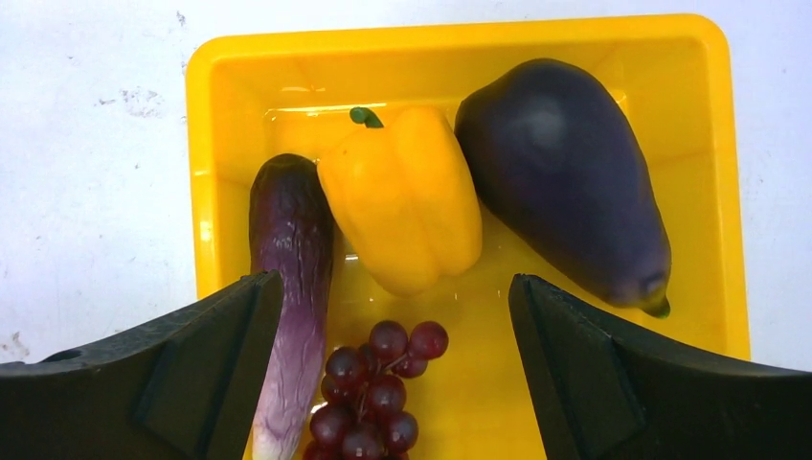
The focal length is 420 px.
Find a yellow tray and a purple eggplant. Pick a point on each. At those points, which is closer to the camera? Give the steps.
Yellow tray: at (275, 85), depth ≈ 21.2 cm
Purple eggplant: at (542, 128), depth ≈ 17.7 cm
Comparison: 17.7 < 21.2
Answer: purple eggplant
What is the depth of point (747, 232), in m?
0.25
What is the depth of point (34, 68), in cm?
24.3
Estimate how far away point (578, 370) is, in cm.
9.4
